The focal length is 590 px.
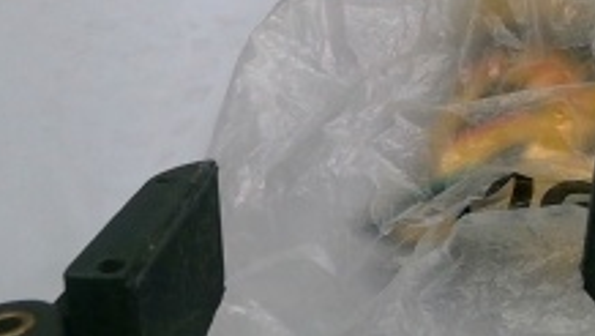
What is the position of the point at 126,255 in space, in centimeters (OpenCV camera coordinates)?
(-2.0, 1.0, 7.1)

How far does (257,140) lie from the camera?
0.869 ft

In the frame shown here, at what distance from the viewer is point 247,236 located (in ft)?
0.786

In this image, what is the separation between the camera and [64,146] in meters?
0.277

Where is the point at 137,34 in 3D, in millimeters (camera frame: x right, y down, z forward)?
(-89, -76, 342)

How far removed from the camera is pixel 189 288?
86 millimetres

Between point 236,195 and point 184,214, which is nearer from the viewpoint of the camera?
point 184,214

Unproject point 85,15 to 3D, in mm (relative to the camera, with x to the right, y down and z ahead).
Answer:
(-122, -89, 353)

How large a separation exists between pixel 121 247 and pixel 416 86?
0.209 metres

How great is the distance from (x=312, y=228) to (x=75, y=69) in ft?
0.529

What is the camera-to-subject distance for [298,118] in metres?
0.268

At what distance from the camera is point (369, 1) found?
0.287 metres

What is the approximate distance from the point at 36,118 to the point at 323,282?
162 millimetres

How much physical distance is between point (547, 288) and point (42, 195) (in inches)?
8.07

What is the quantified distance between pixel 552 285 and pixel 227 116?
15.8 centimetres

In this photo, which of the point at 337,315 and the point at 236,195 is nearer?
the point at 337,315

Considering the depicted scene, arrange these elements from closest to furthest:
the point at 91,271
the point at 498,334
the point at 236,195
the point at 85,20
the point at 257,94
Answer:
the point at 91,271
the point at 498,334
the point at 236,195
the point at 257,94
the point at 85,20

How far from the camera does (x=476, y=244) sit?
216 millimetres

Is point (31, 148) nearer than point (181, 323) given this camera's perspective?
No

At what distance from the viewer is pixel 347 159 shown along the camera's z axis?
25.3 cm

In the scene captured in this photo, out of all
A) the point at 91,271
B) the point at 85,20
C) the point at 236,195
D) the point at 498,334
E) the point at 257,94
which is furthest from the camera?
the point at 85,20

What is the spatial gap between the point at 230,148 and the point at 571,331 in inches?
6.13

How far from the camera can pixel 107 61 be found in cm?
32.2
